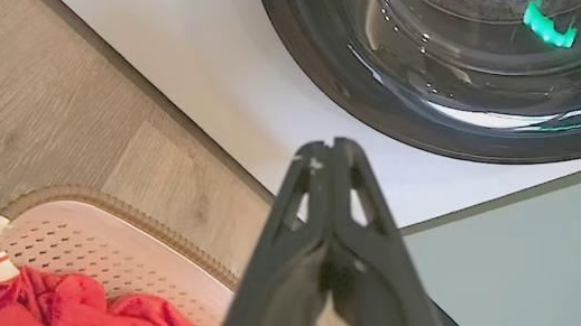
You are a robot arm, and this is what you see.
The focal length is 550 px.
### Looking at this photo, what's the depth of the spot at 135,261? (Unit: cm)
49.4 centimeters

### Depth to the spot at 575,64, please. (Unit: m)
0.511 meters

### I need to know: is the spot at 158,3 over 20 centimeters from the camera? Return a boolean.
True

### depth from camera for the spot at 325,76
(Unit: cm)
55.5 centimeters

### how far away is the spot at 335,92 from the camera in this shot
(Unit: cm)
56.7 centimeters

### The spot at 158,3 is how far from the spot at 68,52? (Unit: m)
0.130 meters

